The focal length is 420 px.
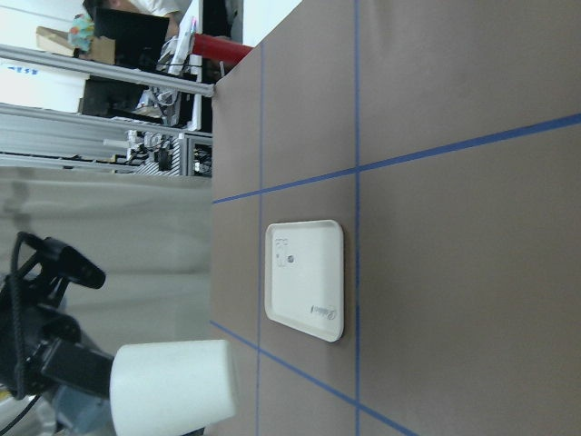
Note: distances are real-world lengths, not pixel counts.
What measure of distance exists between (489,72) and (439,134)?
0.320 ft

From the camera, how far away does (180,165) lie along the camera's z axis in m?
2.02

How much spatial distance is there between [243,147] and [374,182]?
594 millimetres

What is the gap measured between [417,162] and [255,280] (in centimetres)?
61.1

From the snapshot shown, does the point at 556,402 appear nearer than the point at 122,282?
Yes

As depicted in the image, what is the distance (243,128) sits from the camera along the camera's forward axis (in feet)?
3.94

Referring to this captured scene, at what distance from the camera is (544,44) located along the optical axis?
44.6 cm

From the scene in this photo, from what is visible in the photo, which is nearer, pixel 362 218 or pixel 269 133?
pixel 362 218

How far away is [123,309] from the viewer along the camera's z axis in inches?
72.09

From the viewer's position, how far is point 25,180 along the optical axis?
1687 millimetres

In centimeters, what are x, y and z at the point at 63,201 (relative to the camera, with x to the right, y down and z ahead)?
(-95.2, -6.4, 174.7)

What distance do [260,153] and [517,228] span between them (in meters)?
0.74

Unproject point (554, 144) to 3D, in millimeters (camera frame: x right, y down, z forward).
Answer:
(272, -74, 434)

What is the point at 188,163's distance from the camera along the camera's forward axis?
2027 mm

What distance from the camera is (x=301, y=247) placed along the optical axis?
0.89 m

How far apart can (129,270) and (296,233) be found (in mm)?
1212

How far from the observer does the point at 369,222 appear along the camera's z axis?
69.3 cm

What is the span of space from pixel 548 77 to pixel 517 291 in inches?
9.08

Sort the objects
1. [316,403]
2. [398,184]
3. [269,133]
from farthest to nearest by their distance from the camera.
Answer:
[269,133]
[316,403]
[398,184]

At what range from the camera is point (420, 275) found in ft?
1.94

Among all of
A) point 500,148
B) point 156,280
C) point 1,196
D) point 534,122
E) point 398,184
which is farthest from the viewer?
point 156,280

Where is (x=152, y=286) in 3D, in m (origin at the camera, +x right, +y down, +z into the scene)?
(-0.626, 0.316, 1.896)

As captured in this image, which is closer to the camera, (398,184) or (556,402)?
(556,402)
